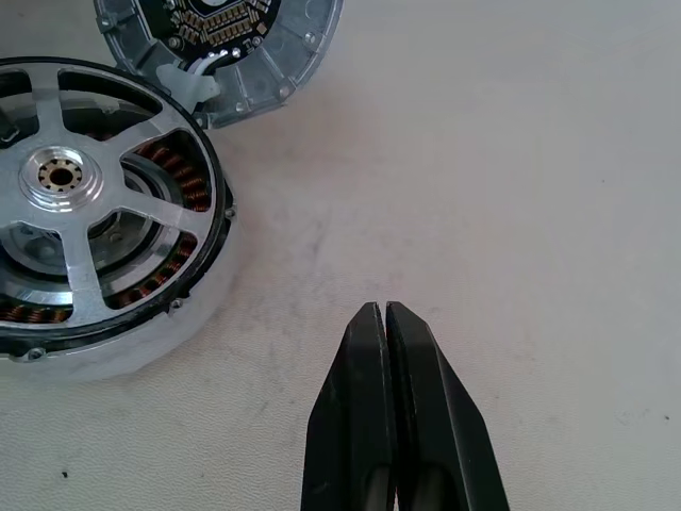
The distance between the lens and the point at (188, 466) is 11.5 centimetres.
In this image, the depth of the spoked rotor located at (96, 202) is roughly 11.0 centimetres.
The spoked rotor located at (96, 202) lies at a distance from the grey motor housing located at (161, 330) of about 3.8 centimetres.
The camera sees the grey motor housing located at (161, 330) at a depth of 11.4 centimetres.
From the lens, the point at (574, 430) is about 13.4 centimetres away.
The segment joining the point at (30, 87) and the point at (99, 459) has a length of 10.2 centimetres.
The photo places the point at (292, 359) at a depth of 13.5 centimetres.
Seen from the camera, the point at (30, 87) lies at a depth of 11.2 centimetres.
